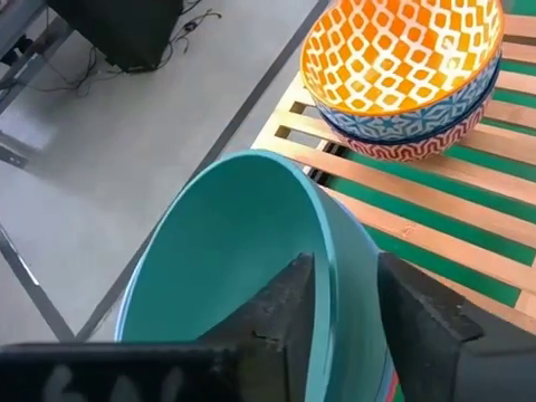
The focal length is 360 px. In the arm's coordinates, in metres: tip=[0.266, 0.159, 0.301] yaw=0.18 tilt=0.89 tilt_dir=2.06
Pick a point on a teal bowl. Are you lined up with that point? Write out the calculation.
Teal bowl: at (251, 216)
Going straight down, the gripper lands at: (407, 332)
Error right in the picture: about -0.061 m
Error up in the picture: about 0.048 m
Picture right, in the arm's axes = (cos(yaw), sin(yaw)) = (cos(0.18), sin(0.18)) = (0.984, 0.179)
Picture up, in the arm's axes = (-sin(yaw), cos(yaw)) = (-0.179, 0.984)
Move = error right * picture right + error up * picture up = -0.061 * (0.984, 0.179) + 0.048 * (-0.179, 0.984) = (-0.069, 0.036) m
Target = tip + move = (0.266, 0.159) + (-0.069, 0.036) = (0.197, 0.195) m
Distance to move = sqrt((-0.069)^2 + 0.036^2) = 0.078 m
Lined up (within 0.02 m)? 0.078 >= 0.02, so no
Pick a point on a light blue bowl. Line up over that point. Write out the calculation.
Light blue bowl: at (423, 122)
Going straight down, the gripper lands at: (407, 332)
Error right in the picture: about 0.030 m
Error up in the picture: about 0.097 m
Picture right, in the arm's axes = (cos(yaw), sin(yaw)) = (cos(0.18), sin(0.18)) = (0.984, 0.179)
Picture up, in the arm's axes = (-sin(yaw), cos(yaw)) = (-0.179, 0.984)
Move = error right * picture right + error up * picture up = 0.030 * (0.984, 0.179) + 0.097 * (-0.179, 0.984) = (0.012, 0.101) m
Target = tip + move = (0.266, 0.159) + (0.012, 0.101) = (0.278, 0.260) m
Distance to move = sqrt(0.012^2 + 0.101^2) = 0.102 m
Lined up already (within 0.02 m)? 0.102 >= 0.02, so no
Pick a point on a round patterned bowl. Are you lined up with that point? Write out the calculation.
Round patterned bowl: at (401, 56)
Going straight down, the gripper lands at: (407, 332)
Error right in the picture: about 0.024 m
Error up in the picture: about 0.183 m
Picture right, in the arm's axes = (cos(yaw), sin(yaw)) = (cos(0.18), sin(0.18)) = (0.984, 0.179)
Picture up, in the arm's axes = (-sin(yaw), cos(yaw)) = (-0.179, 0.984)
Move = error right * picture right + error up * picture up = 0.024 * (0.984, 0.179) + 0.183 * (-0.179, 0.984) = (-0.009, 0.184) m
Target = tip + move = (0.266, 0.159) + (-0.009, 0.184) = (0.257, 0.343) m
Distance to move = sqrt((-0.009)^2 + 0.184^2) = 0.184 m
Lined up (within 0.02 m)? 0.184 >= 0.02, so no
